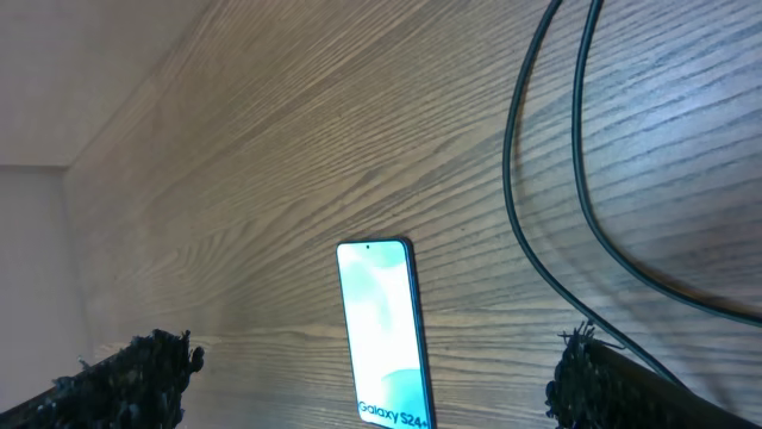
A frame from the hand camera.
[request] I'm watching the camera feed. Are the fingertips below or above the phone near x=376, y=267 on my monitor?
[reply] below
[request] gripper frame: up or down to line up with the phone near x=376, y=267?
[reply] down
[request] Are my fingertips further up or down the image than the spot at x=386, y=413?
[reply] up
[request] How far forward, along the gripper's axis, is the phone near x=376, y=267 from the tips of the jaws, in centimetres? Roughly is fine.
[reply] 19
